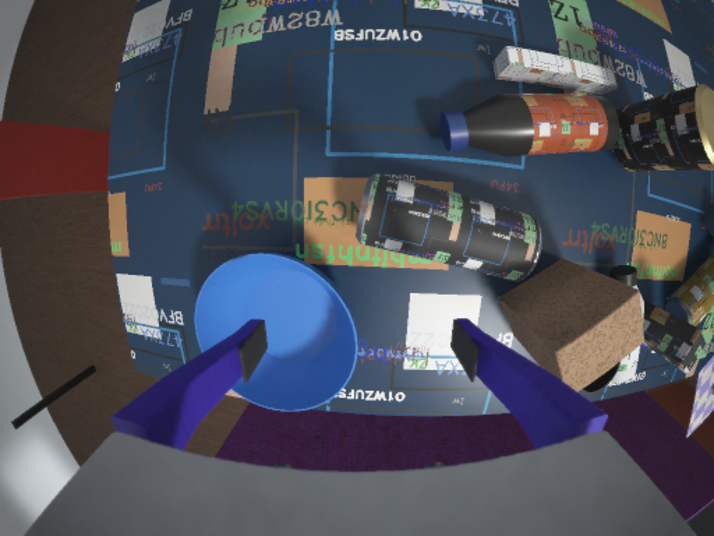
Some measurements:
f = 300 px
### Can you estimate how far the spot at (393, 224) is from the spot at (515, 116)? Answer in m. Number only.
0.117

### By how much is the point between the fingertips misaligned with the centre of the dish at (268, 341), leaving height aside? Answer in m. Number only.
0.081

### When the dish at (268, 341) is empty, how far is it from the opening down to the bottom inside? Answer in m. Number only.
0.050

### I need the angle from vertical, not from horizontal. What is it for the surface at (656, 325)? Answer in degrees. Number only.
0

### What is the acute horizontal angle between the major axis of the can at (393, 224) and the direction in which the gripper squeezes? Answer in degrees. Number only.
12

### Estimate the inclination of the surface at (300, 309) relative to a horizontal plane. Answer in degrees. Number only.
0

